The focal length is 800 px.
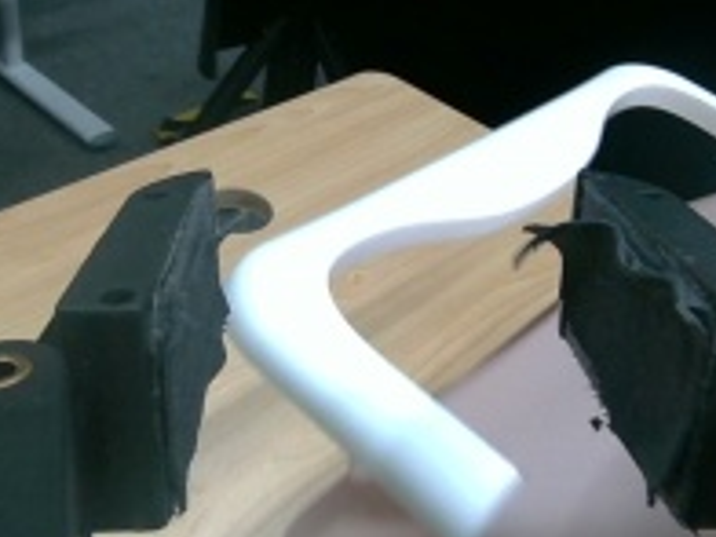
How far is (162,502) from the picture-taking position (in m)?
0.09

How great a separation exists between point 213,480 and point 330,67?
131.2 cm

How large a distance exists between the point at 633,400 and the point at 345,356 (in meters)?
0.06

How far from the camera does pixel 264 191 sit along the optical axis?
551mm

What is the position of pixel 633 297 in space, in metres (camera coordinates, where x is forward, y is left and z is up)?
(0.095, -0.033, -0.003)

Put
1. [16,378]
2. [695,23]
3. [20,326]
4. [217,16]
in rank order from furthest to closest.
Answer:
[217,16], [695,23], [20,326], [16,378]

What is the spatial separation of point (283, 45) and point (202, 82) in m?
0.44

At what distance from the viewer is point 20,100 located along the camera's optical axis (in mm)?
1747

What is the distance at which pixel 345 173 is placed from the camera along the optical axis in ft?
1.92

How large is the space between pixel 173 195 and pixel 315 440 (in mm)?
310

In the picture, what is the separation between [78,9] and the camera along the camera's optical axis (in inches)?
84.18

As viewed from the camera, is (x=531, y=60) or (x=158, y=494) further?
(x=531, y=60)

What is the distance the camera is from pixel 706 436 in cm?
8.3

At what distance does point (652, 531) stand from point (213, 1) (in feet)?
5.12

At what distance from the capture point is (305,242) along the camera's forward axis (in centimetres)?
17.1

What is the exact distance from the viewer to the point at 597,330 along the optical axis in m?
0.10

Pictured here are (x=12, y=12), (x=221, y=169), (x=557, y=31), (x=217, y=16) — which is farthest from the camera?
(x=12, y=12)

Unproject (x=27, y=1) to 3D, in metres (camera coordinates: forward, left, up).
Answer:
(2.126, 0.901, 0.727)

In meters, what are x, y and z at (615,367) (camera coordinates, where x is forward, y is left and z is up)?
(0.100, -0.032, -0.012)

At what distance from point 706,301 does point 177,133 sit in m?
1.70

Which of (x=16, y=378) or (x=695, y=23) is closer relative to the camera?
(x=16, y=378)

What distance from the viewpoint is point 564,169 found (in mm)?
223

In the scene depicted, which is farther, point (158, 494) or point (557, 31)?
point (557, 31)
